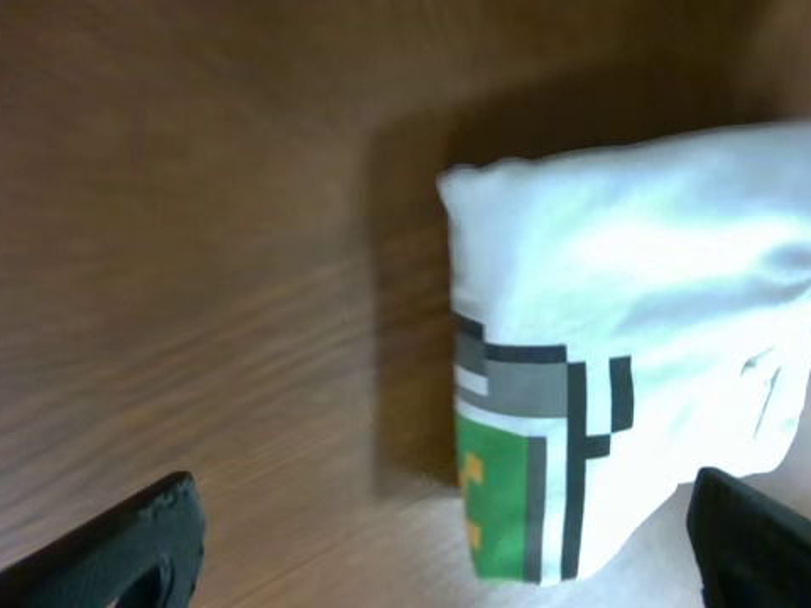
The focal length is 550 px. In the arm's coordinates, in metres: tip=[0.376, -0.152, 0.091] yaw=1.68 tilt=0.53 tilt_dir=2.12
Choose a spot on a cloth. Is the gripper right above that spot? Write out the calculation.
Cloth: at (647, 352)
Where the gripper would land: (302, 339)
Offset right in the picture ≈ 0.122 m
Offset up in the picture ≈ -0.010 m
Picture right, in the arm's axes = (cos(yaw), sin(yaw)) = (cos(1.68), sin(1.68)) = (-0.109, 0.994)
Picture up, in the arm's axes = (-sin(yaw), cos(yaw)) = (-0.994, -0.109)
Move = offset right × picture right + offset up × picture up = 0.122 × (-0.109, 0.994) + (-0.010) × (-0.994, -0.109) = (-0.003, 0.122) m
New position = tip + move = (0.376, -0.152) + (-0.003, 0.122) = (0.373, -0.030) m
Length of the move = √((-0.003)² + 0.122²) = 0.122 m
Lined up (within 0.02 m)? 0.122 ≥ 0.02, so no
